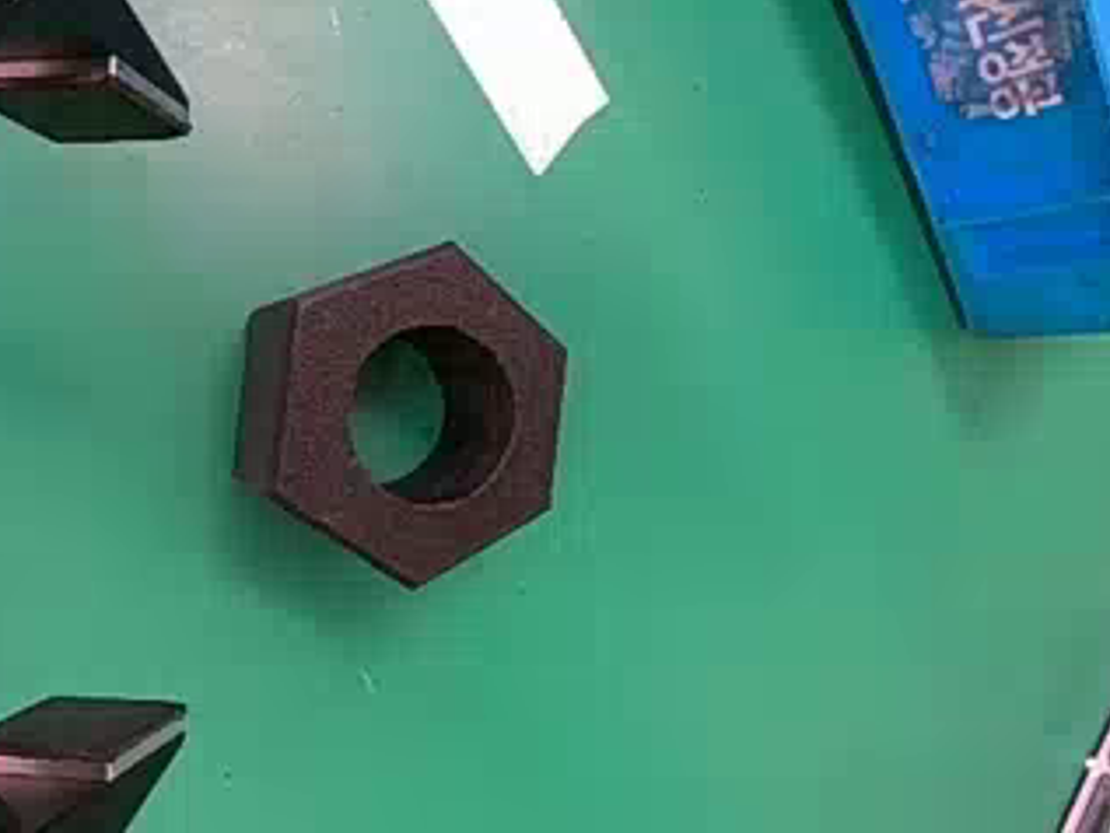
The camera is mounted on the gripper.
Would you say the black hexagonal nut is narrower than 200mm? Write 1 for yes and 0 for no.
1

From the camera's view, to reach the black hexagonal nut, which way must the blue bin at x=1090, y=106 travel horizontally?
Left

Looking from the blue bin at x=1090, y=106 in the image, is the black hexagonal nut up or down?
Down

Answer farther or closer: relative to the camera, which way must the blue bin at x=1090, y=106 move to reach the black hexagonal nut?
Closer

